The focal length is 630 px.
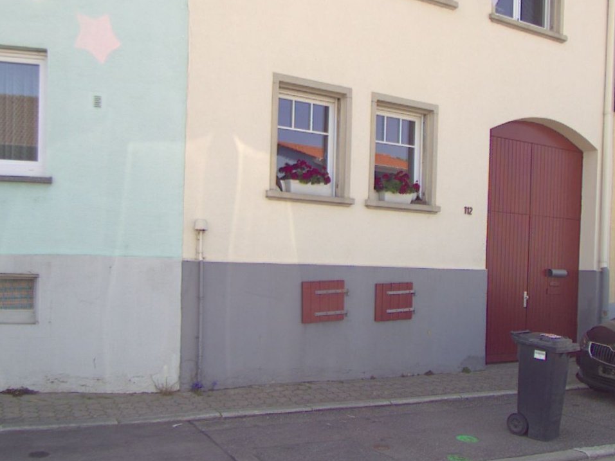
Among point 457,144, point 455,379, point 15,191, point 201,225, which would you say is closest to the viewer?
point 15,191

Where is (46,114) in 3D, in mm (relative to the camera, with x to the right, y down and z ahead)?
(-2752, -1168, 6609)

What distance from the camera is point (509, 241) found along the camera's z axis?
33.9 feet

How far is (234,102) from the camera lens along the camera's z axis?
7.39m

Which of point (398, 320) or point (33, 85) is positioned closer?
point (33, 85)

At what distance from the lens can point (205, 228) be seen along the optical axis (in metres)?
7.14

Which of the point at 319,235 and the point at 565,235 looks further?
the point at 565,235

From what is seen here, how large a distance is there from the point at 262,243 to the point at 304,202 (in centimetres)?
76

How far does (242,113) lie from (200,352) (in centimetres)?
269

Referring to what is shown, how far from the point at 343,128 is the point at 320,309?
2.22 meters

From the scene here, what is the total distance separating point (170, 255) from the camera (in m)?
6.91

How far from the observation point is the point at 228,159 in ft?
24.0

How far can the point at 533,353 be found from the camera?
5908 mm

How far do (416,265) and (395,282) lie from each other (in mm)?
472

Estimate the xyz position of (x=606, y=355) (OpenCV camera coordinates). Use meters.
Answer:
(3.43, 1.39, 7.42)

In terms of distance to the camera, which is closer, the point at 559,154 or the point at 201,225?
the point at 201,225

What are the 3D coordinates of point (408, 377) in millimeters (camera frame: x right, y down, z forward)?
(1203, 1697, 7592)

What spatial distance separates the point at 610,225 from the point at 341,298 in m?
5.77

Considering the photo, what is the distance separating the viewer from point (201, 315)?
7056 millimetres

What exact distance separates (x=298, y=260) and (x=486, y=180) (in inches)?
151

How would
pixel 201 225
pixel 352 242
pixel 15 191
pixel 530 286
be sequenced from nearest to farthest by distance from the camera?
pixel 15 191, pixel 201 225, pixel 352 242, pixel 530 286

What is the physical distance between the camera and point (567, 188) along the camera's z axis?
1103 centimetres

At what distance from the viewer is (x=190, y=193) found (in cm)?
704
